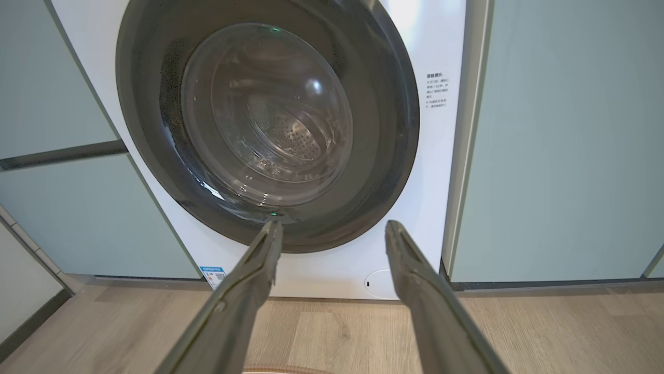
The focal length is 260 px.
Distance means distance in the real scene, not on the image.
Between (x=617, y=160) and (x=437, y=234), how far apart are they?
0.329 m

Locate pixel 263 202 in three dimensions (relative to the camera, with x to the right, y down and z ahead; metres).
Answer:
(-0.138, 0.036, 0.531)

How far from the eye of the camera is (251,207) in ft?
1.749

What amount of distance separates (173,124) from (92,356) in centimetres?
71.9

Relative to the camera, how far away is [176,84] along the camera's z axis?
1.383 feet

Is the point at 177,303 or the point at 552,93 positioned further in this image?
the point at 177,303

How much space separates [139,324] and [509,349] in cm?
96.8

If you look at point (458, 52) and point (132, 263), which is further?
point (132, 263)

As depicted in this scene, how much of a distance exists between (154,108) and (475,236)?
2.143 feet

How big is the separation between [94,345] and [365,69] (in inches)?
39.71

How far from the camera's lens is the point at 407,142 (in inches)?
15.18

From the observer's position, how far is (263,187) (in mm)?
529

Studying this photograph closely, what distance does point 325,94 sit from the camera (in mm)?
414

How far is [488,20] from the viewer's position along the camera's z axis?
0.342 metres

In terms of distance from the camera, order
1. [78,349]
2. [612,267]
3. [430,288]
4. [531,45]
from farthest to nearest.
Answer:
[78,349] → [612,267] → [531,45] → [430,288]

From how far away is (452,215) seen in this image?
1.653 ft

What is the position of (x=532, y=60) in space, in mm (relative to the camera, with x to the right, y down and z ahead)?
(292, -180, 360)

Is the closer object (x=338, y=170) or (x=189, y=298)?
(x=338, y=170)

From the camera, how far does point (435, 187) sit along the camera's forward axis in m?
0.465

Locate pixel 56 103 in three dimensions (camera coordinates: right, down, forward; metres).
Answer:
(-0.539, -0.161, 0.479)

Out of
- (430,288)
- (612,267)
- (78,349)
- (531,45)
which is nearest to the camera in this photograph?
(430,288)

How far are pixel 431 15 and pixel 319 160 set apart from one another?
0.277 metres

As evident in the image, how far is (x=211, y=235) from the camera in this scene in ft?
1.976
